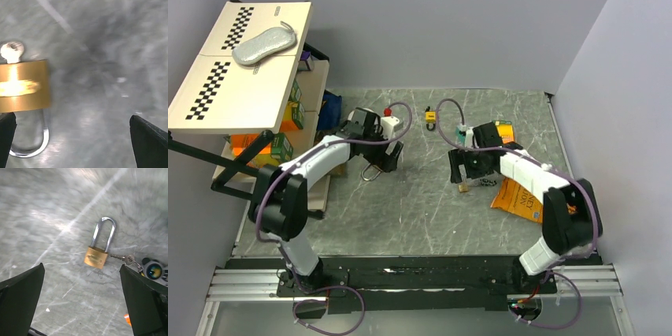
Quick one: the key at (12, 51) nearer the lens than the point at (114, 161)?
yep
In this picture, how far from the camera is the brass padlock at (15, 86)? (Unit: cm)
Its depth is about 20.6cm.
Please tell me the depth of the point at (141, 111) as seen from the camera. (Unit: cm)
24.4cm, roughly.
